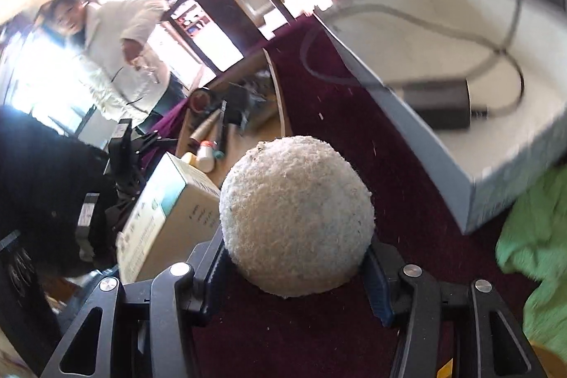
> Can you tell me which is farther away, the cream yarn ball seen at (296, 211) or the white jacket seen at (123, 90)?
The white jacket
> Quick check: width of the cream yarn ball seen at (296, 211)? [centimeters] No need to be exact.
6 centimeters
